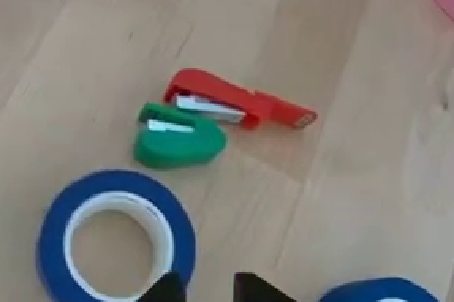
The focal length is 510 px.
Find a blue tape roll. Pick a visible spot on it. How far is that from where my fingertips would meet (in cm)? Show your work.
Where the fingertips would meet: pixel (205, 295), depth ~ 11.0 cm
Blue tape roll: pixel (124, 192), depth ~ 21.0 cm
Ahead = object depth - fingertip depth = 21.0 - 11.0 = 10.0 cm
Right of the fingertips ~ -2.4 cm
Down from the fingertips ~ -2.5 cm
Distance = sqrt(ahead**2 + right**2 + down**2) = sqrt(10.0**2 + (-2.4)**2 + (-2.5)**2) = 10.6 cm
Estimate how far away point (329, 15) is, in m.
0.29
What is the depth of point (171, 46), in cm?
25.5
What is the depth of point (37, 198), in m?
0.22
